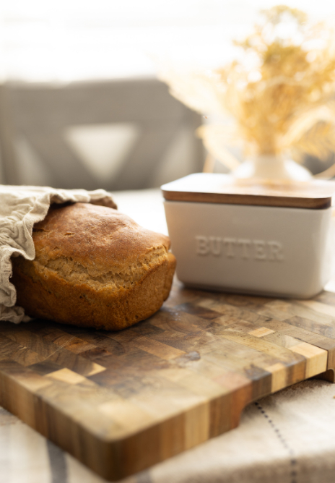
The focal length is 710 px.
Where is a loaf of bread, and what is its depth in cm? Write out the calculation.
Position in the image: (93, 268)
Opposite edges: (14, 268), (174, 270)
Span in pixels = √((174 − 14)² + (270 − 268)²) = 160 px
Physical span ≈ 14.8 cm
Distance from the camera = focal length × physical span ÷ span in pixels = 710 × 14.8 ÷ 160 = 65.7 cm
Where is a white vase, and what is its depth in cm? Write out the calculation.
Position in the image: (272, 168)
Opposite edges: (235, 169), (311, 173)
Span in pixels = √((311 − 235)² + (173 − 169)²) = 76 px
Physical span ≈ 10.1 cm
Distance from the camera = focal length × physical span ÷ span in pixels = 710 × 10.1 ÷ 76 = 94.4 cm
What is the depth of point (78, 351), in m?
0.619
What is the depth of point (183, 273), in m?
0.761
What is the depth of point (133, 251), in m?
0.648
